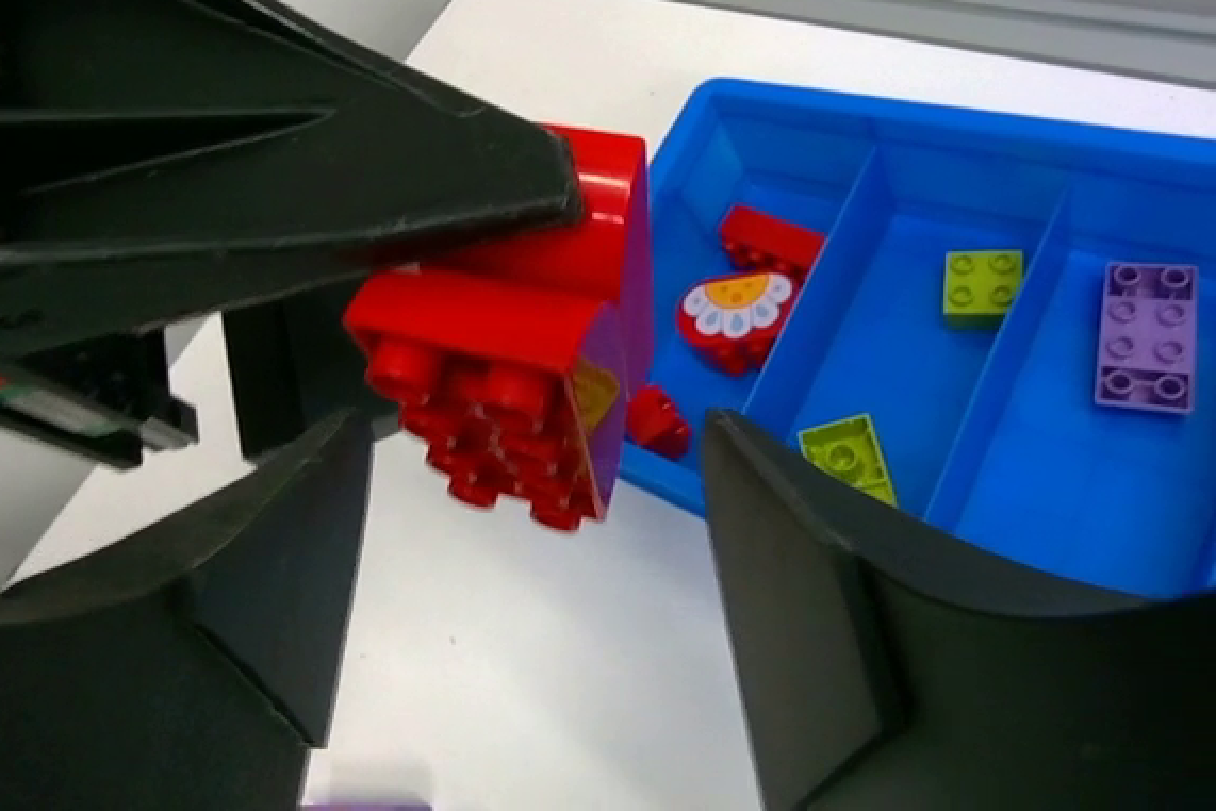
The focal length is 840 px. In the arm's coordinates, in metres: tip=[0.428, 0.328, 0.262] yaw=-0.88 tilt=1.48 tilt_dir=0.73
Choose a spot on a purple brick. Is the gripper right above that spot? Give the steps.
Purple brick: at (1146, 337)
Where the gripper would land: (534, 431)
Offset right in the picture ≈ 0.153 m
Offset up in the picture ≈ 0.112 m
Picture right, in the arm's axes = (cos(yaw), sin(yaw)) = (cos(-0.88), sin(-0.88)) = (0.637, -0.771)
Picture up, in the arm's axes = (-sin(yaw), cos(yaw)) = (0.771, 0.637)
Move = offset right × picture right + offset up × picture up = 0.153 × (0.637, -0.771) + 0.112 × (0.771, 0.637) = (0.184, -0.047) m
Target = tip + move = (0.428, 0.328) + (0.184, -0.047) = (0.612, 0.281) m
Distance to move = √(0.184² + (-0.047)²) = 0.190 m
Lined up (within 0.02 m)? 0.190 ≥ 0.02, so no
